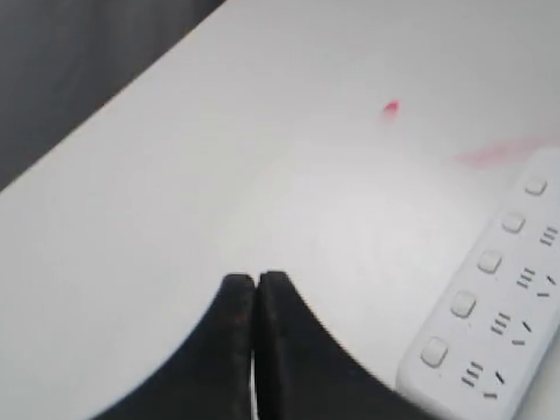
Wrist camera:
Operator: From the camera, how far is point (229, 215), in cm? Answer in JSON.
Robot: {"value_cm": 52.5}
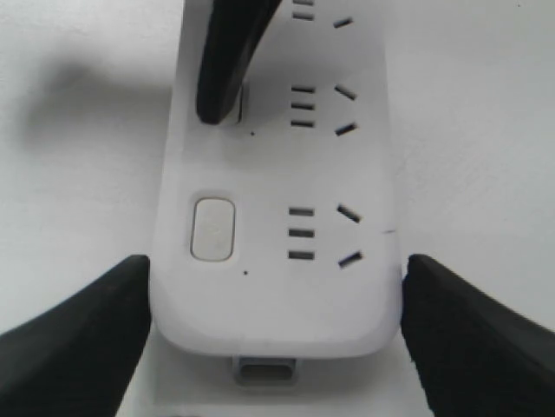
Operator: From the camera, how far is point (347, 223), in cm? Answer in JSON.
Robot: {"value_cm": 12.0}
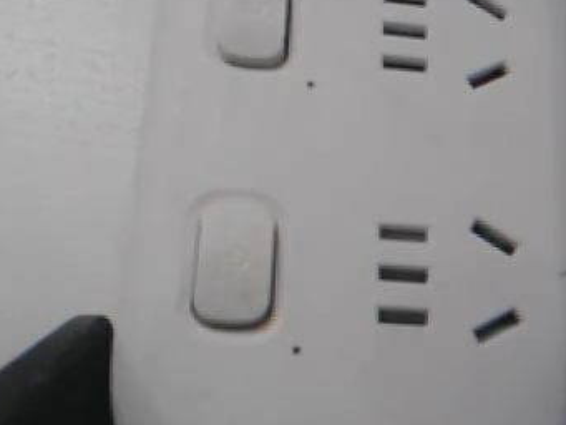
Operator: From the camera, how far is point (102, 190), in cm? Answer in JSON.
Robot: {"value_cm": 15.3}
